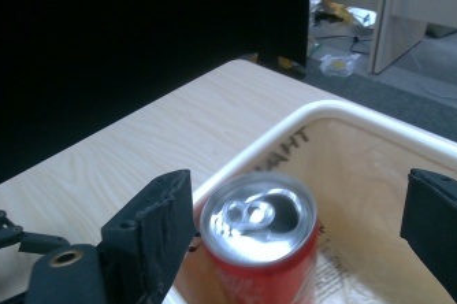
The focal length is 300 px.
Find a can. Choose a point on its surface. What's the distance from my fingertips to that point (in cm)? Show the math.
Where the fingertips would meet: at (294, 181), depth ≈ 11.2 cm
Can: at (259, 210), depth ≈ 13.8 cm
Forward = object depth - fingertip depth = 13.8 - 11.2 = 2.6 cm
Right of the fingertips ≈ -1.4 cm
Down from the fingertips ≈ 1.5 cm
Distance = sqrt(forward^2 + right^2 + down^2) = sqrt(2.6^2 + (-1.4)^2 + 1.5^2) = 3.3 cm
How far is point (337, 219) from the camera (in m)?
0.263
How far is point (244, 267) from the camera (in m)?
0.122
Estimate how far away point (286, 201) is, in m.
0.137
